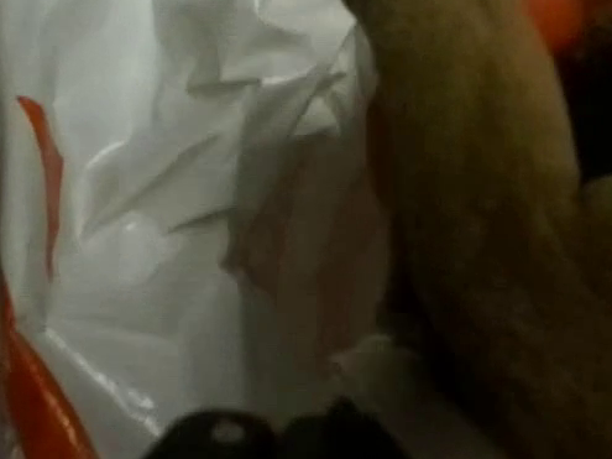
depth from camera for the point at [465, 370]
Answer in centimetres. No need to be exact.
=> The point at [465, 370] sits about 11 centimetres away.
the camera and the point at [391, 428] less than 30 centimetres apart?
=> yes
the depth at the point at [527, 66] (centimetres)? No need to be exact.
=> Roughly 11 centimetres.
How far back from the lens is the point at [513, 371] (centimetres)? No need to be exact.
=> It's 11 centimetres away.
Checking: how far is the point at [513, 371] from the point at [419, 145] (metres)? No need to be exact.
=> About 0.03 metres apart.
